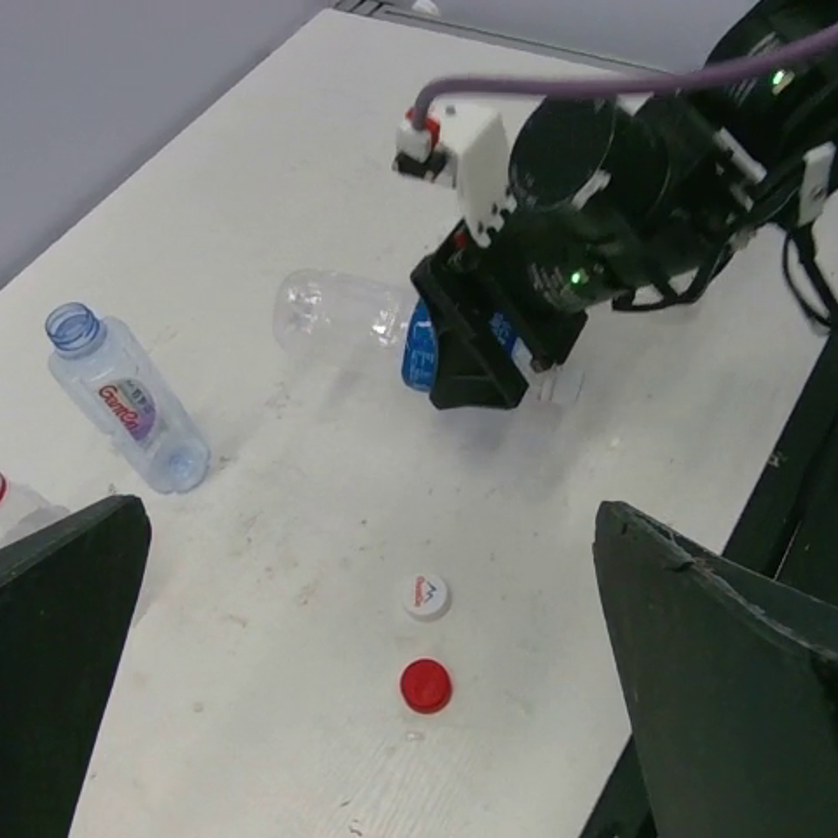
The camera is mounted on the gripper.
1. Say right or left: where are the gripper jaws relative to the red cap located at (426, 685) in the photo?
left
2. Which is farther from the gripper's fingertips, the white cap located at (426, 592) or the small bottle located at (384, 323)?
the small bottle
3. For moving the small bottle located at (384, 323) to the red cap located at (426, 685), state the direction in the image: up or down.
down
